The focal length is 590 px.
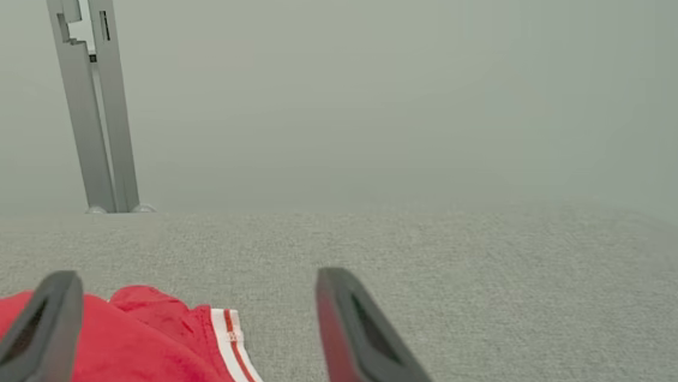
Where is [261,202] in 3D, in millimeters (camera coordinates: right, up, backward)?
(-103, -15, -809)

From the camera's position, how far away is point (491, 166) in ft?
2.71

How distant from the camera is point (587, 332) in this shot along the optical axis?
36.8 cm

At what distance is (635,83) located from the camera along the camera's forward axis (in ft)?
2.64

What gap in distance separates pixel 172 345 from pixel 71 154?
57.6cm

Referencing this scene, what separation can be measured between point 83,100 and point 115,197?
5.60 inches

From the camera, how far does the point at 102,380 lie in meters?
0.24

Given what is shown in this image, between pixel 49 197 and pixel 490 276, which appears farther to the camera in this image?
pixel 49 197

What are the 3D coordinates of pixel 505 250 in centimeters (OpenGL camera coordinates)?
(11.2, -4.2, -45.3)

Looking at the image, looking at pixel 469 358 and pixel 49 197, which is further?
pixel 49 197

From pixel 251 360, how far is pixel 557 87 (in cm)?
60.0

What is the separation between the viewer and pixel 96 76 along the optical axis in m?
0.72

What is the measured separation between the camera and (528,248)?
45.9 cm

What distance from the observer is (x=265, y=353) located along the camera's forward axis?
0.32 m

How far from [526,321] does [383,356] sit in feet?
0.99

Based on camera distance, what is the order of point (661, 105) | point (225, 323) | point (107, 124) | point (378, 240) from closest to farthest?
point (225, 323) → point (378, 240) → point (107, 124) → point (661, 105)

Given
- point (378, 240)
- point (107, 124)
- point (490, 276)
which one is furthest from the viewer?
point (107, 124)

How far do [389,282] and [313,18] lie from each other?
0.42 m

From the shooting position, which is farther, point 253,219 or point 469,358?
point 253,219

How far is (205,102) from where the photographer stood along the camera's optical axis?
0.75 meters

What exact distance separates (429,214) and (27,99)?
21.01 inches

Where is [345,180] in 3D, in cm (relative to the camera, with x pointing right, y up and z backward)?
(0.6, 1.2, -81.1)

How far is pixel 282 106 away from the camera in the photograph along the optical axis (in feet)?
2.50
